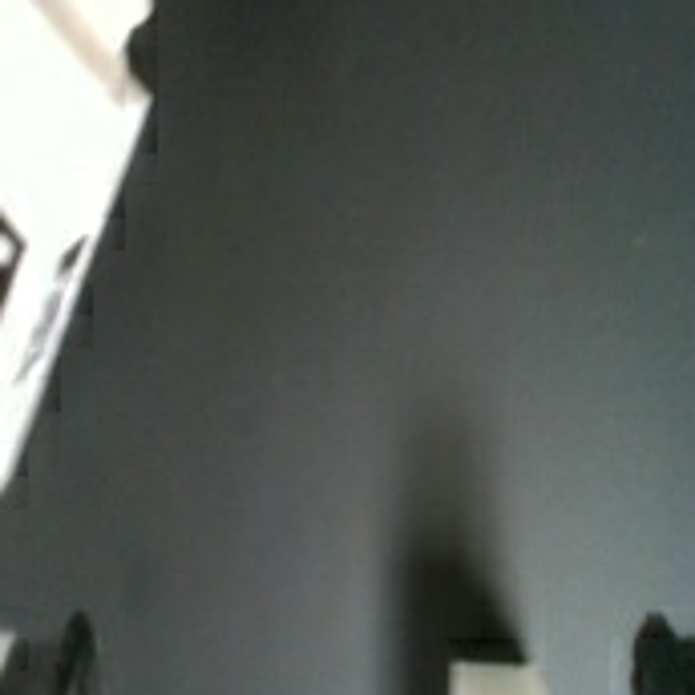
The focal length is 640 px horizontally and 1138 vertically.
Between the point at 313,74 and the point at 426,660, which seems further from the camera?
the point at 426,660

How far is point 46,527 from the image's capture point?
0.503ft

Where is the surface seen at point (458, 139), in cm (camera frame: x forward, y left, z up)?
(14.9, -2.6, 2.7)

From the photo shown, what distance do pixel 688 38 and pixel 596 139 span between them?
0.080ft

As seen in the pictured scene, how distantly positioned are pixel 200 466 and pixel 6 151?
61 millimetres

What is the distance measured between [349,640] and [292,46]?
8.4cm

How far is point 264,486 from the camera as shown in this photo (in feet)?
0.515

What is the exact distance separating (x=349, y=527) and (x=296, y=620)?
0.019 meters

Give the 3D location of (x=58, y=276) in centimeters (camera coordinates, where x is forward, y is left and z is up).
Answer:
(12.0, 5.5, 0.8)

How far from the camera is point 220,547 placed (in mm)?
158

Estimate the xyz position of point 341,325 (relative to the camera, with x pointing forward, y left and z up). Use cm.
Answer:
(15.3, 0.1, 0.3)

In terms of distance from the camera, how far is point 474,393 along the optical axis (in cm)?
15.8

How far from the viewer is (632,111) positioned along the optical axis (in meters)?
0.152

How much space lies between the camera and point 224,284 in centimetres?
14.9

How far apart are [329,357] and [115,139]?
5.8 cm

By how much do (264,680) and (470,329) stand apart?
73 mm

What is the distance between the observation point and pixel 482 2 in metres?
0.146

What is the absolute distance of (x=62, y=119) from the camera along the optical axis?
11.4 centimetres

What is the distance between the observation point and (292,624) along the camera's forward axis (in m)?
0.163
